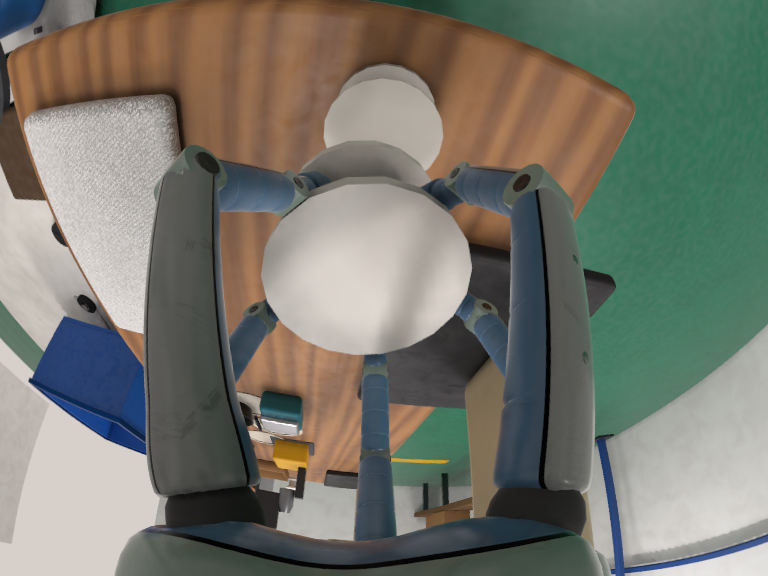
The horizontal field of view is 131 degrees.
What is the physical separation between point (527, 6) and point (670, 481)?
5.017 meters

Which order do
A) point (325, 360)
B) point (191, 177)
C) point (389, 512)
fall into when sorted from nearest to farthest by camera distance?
point (191, 177)
point (389, 512)
point (325, 360)

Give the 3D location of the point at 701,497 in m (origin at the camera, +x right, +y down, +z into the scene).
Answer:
(3.723, 2.456, 2.084)

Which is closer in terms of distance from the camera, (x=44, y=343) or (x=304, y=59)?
(x=304, y=59)

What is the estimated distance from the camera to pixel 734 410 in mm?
2065

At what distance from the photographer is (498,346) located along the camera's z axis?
0.446 ft

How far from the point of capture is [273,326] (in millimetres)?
155

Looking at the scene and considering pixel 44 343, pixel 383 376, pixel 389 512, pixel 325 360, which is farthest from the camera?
pixel 44 343

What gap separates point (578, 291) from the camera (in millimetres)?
53

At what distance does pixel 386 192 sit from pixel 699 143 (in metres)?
1.633

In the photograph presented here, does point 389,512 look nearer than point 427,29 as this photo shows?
Yes

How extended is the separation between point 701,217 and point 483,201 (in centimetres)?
192.1

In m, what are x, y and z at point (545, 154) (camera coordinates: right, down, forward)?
(0.166, -0.137, 0.299)

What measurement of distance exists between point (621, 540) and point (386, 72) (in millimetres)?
5426

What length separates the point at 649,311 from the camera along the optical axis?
1691mm

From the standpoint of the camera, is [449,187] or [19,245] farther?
[19,245]

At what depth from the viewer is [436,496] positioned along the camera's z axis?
6060 millimetres

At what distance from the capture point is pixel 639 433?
3.467m

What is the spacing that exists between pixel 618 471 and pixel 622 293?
4005 millimetres

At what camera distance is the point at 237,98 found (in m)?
0.265

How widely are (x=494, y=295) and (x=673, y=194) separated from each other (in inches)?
55.41

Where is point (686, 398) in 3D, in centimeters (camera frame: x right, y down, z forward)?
(379.6, 138.7, 283.1)

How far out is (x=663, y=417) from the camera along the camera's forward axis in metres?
3.126
